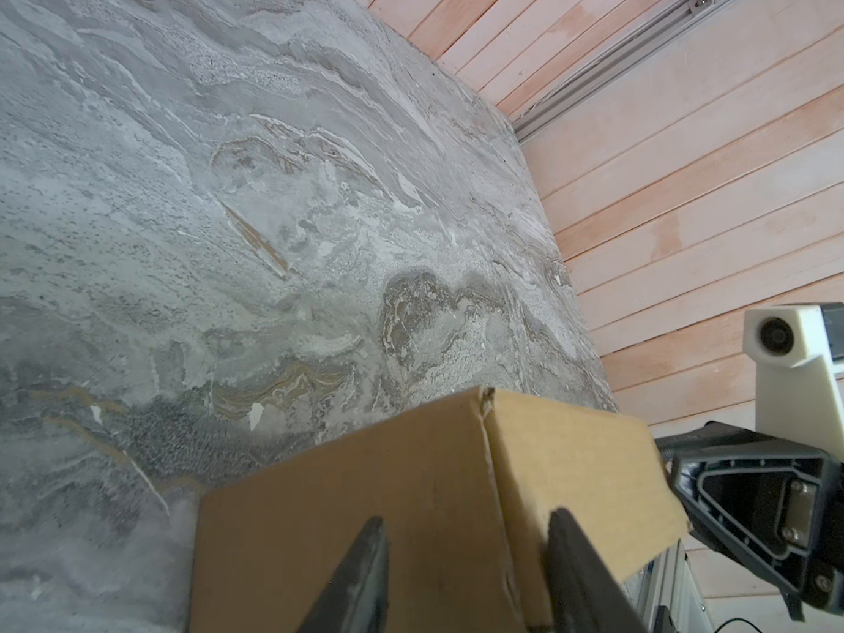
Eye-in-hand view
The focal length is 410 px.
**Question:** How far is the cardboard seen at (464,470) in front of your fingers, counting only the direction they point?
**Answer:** 0.4 inches.

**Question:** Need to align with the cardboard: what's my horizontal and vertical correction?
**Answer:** Left by 0.0 inches; up by 0.3 inches.

